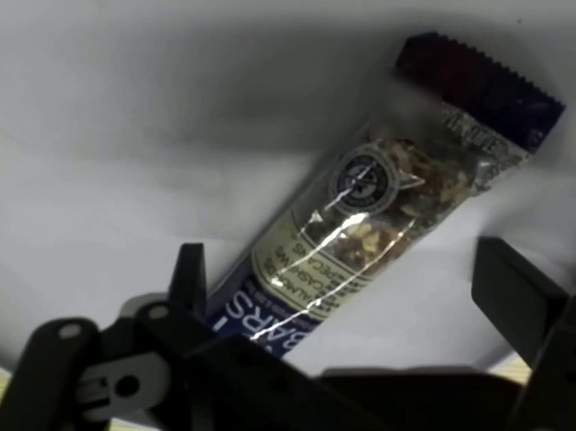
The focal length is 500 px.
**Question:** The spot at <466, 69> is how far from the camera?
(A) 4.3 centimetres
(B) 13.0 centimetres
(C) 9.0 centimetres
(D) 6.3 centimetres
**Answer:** B

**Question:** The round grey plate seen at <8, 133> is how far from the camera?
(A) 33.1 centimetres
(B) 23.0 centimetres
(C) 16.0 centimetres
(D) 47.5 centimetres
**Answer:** C

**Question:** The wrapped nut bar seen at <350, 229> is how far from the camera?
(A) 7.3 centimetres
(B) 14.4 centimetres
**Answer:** B

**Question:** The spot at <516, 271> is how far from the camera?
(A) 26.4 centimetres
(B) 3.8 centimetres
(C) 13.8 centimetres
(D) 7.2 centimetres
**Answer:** C

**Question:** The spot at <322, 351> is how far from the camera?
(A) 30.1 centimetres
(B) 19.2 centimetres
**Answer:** B

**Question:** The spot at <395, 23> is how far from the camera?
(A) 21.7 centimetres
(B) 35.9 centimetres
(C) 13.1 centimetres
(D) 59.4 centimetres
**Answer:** C

